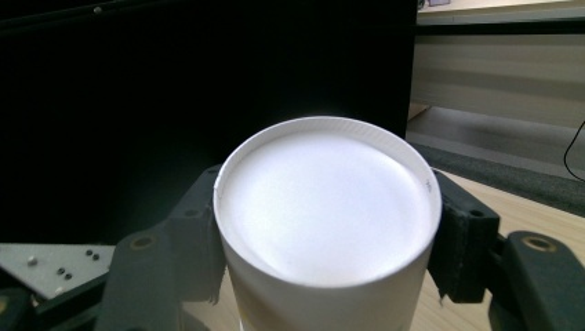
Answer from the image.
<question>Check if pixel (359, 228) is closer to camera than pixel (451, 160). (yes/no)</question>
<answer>Yes</answer>
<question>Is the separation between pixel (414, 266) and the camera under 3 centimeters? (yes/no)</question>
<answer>No</answer>
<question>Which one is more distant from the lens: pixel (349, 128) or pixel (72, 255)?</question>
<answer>Pixel (72, 255)</answer>
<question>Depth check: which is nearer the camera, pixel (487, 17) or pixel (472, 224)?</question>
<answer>Pixel (472, 224)</answer>
